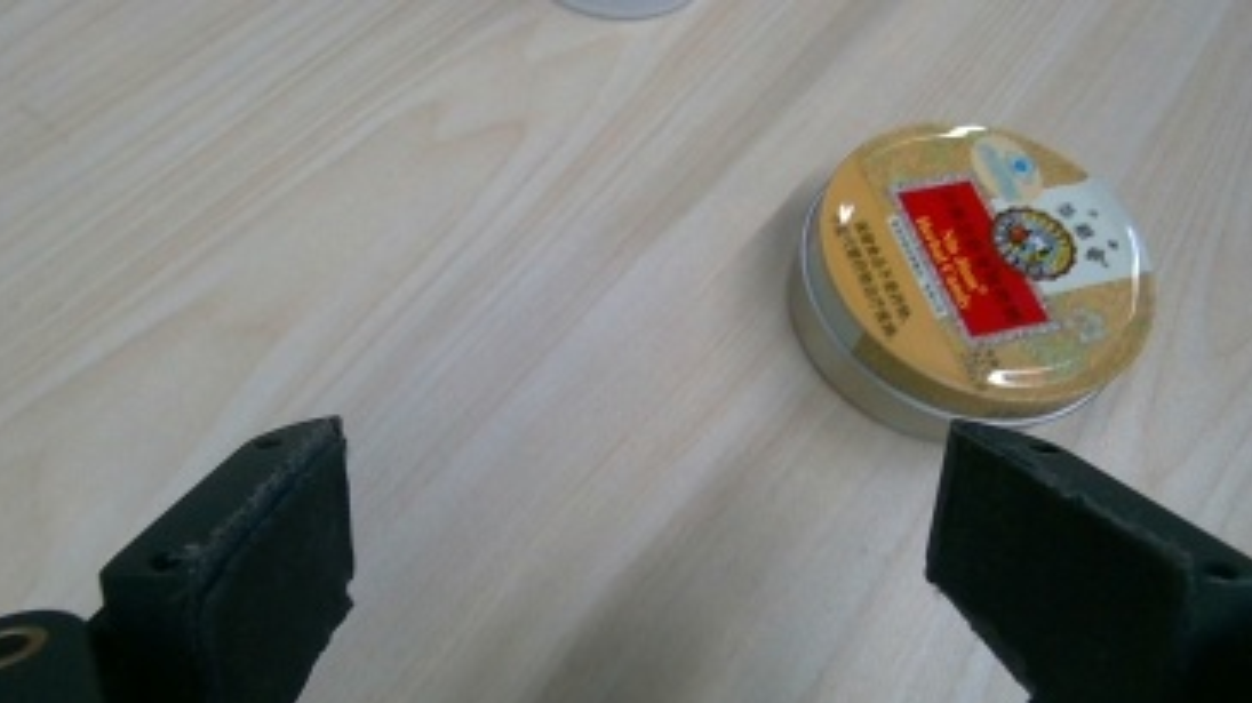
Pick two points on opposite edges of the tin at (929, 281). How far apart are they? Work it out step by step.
Real size ≈ 7.4 cm
Endpoints: (792, 298), (1146, 255)
Size in pixels = sqrt((1146 - 792)^2 + (298 - 255)^2) = 357 px
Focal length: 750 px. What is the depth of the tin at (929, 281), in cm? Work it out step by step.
Depth = focal length * real size / size in pixels = 750 * 7.4 / 357 = 15.5 cm
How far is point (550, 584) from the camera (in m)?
0.147
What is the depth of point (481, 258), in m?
0.176
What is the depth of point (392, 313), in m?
0.169
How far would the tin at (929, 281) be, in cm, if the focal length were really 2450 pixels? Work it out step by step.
Depth = focal length * real size / size in pixels = 2450 * 7.4 / 357 = 50.8 cm
